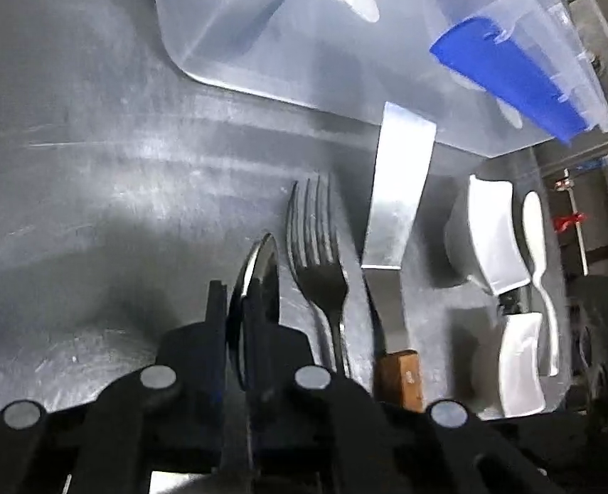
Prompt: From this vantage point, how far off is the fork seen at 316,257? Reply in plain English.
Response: From where the picture was taken, the fork seen at 316,257 is about 8.6 inches away.

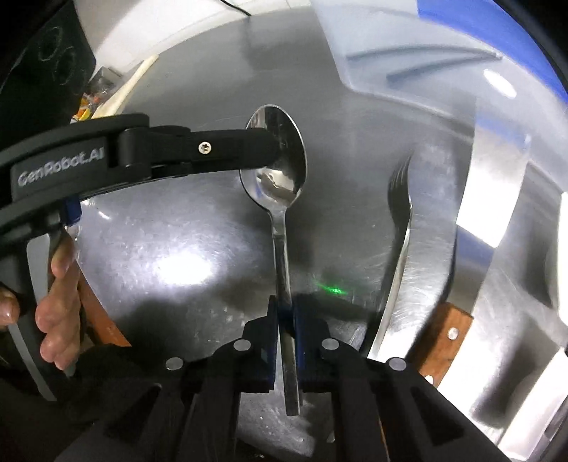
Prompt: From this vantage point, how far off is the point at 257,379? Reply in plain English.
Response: From where the picture was taken, the point at 257,379 is about 2.4 inches away.

